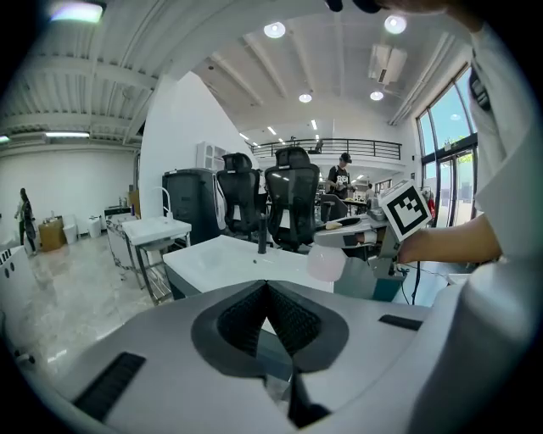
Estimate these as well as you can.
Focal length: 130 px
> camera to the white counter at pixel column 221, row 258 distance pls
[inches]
From the viewpoint of this photo, the white counter at pixel column 221, row 258 is 22.1 in away.
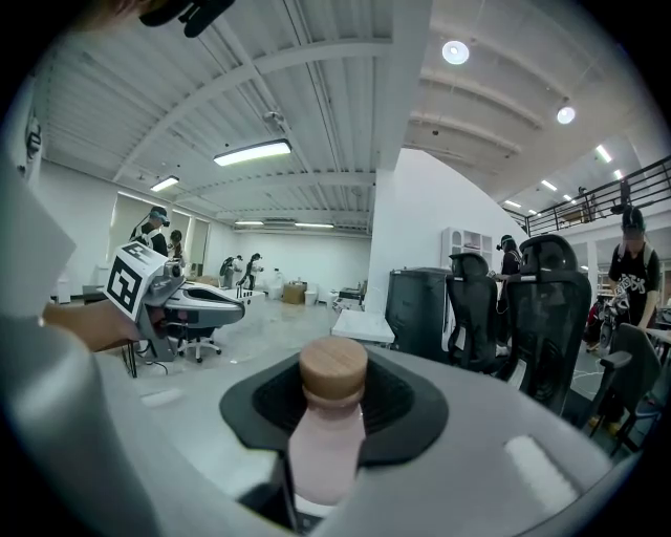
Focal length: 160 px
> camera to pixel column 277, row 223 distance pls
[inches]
From the viewpoint of this photo, pixel column 277, row 223 is 198.6 in away.
